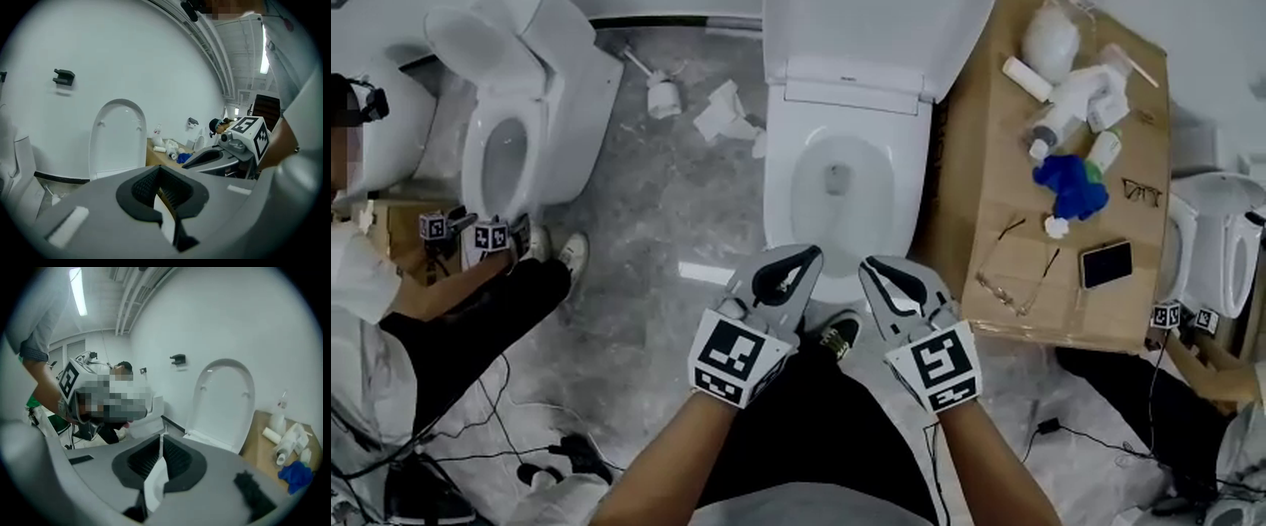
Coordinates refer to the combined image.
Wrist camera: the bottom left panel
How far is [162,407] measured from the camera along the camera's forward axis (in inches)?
43.86

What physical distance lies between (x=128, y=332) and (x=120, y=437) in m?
2.901

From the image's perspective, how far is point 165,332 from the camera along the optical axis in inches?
35.18

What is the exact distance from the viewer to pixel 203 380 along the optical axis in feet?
1.469

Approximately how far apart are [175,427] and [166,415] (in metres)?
0.299

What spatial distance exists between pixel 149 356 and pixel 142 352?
0.345 meters

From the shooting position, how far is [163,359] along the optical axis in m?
1.089

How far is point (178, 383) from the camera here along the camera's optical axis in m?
0.976

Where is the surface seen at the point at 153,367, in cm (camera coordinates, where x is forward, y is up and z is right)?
(135.6, 54.8, -15.9)

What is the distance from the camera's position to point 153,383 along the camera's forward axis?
1520mm

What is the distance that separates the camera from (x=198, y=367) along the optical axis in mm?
691

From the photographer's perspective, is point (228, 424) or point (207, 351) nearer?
point (228, 424)

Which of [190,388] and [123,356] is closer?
[190,388]

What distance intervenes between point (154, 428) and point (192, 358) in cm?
109.6

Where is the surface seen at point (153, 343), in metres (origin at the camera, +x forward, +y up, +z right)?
(1.176, 0.927, -0.160)

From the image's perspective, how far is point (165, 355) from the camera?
3.360ft

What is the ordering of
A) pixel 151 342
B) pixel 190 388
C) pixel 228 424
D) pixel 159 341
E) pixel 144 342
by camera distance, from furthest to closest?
1. pixel 144 342
2. pixel 151 342
3. pixel 159 341
4. pixel 190 388
5. pixel 228 424

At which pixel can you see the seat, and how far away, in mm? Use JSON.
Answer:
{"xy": [222, 403], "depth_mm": 379}
